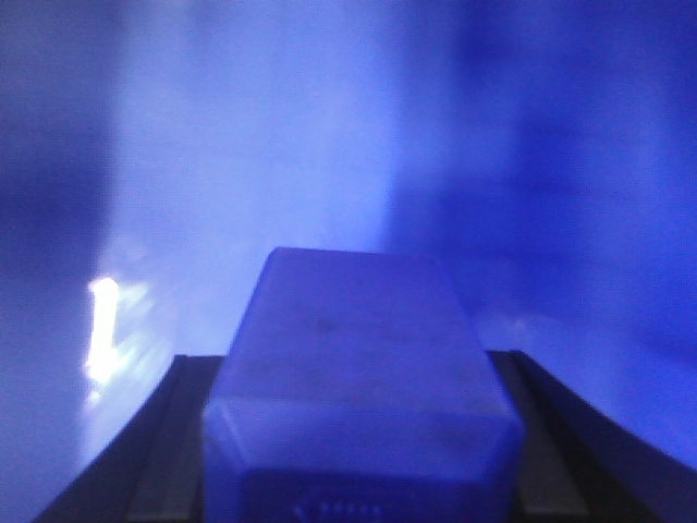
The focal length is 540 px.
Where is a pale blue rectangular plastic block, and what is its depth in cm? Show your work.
Location: (359, 408)
Edge pixels: (214, 385), (500, 385)
Apparent span = 500 − 214 = 286 px
True span ≈ 3.9 cm
Depth = focal length × true span / apparent span = 540 × 3.9 / 286 = 7.4 cm
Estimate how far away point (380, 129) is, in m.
0.245
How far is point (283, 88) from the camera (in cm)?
23.9
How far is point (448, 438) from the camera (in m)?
0.067
